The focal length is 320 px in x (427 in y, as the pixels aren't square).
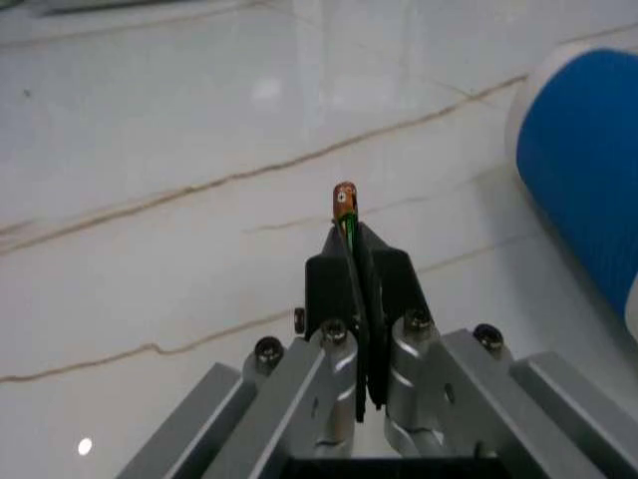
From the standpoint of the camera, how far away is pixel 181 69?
291mm

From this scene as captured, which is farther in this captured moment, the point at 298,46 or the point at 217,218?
the point at 298,46

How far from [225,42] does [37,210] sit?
0.637 feet

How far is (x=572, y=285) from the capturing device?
14.9cm

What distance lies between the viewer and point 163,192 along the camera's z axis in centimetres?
20.3

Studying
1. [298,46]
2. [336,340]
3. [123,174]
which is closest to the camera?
[336,340]

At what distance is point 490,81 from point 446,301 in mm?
166

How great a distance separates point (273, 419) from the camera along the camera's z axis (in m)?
0.065

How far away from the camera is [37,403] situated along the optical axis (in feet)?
0.445

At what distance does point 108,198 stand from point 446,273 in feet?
0.669

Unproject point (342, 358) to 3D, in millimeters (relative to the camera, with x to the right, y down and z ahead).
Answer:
(7, 24, 85)

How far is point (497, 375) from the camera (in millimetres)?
71

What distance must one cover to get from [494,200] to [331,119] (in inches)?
4.51

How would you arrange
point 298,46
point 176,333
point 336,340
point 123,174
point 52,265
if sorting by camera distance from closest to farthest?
point 336,340 → point 176,333 → point 52,265 → point 123,174 → point 298,46

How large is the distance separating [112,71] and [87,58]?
0.044 metres

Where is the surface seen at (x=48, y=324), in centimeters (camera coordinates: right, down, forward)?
(-13.2, 3.2, 15.6)

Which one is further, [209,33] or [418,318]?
[209,33]

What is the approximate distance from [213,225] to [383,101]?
0.466ft

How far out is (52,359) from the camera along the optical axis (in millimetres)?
146

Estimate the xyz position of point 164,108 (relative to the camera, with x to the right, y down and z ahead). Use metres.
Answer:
(-0.122, -0.078, 0.257)

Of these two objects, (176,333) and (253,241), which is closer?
(176,333)

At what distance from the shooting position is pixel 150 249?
177 millimetres

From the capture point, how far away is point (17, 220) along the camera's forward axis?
0.198 meters
